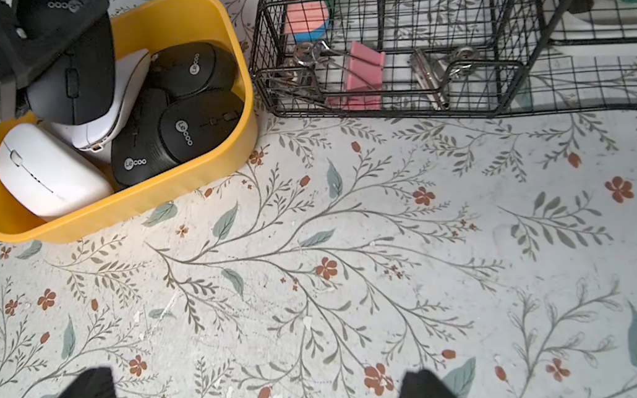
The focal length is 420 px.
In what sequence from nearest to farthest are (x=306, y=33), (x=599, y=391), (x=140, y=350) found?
(x=599, y=391) < (x=140, y=350) < (x=306, y=33)

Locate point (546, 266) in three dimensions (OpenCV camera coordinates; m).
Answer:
(0.154, 0.041, 0.319)

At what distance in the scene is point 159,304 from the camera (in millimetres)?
337

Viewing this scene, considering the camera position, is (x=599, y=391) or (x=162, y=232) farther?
(x=162, y=232)

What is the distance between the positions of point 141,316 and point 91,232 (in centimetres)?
8.2

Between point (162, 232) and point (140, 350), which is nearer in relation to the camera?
point (140, 350)

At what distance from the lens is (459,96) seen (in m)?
0.355

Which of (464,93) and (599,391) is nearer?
(599,391)

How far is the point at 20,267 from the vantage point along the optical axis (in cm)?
35.9

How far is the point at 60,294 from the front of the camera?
347 mm

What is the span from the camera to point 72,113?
239 millimetres

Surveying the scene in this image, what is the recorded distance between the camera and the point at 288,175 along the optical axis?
14.07 inches

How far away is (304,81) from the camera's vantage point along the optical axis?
361 millimetres

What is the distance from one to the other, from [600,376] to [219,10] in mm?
363

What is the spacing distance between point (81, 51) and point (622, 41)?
319mm

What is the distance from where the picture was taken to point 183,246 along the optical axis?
0.349m

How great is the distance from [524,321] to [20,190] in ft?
1.298

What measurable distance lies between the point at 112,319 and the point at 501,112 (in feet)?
1.144

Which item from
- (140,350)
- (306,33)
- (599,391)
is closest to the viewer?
(599,391)

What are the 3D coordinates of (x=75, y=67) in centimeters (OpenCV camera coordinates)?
(-14.9, -7.5, 23.0)

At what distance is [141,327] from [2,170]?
0.175 meters

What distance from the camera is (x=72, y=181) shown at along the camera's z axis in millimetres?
324

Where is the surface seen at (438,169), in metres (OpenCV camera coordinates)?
(0.092, -0.024, 0.346)
